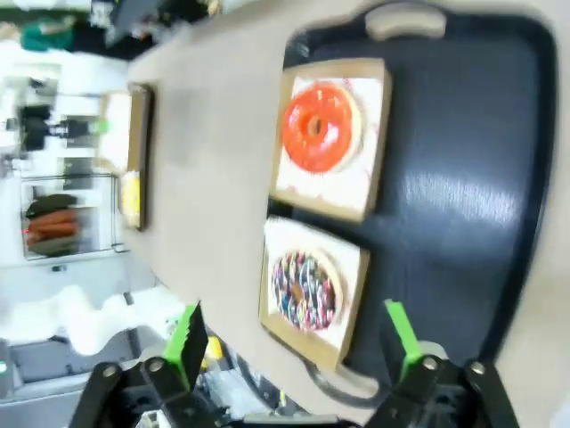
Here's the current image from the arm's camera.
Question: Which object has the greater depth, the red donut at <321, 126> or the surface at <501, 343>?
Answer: red donut at <321, 126>

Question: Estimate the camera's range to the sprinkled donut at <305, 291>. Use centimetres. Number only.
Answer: 33.2

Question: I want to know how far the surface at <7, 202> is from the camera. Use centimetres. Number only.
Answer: 294.2

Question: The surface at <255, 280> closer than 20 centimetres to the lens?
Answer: No

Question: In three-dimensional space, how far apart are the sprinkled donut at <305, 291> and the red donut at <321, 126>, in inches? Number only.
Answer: 6.6

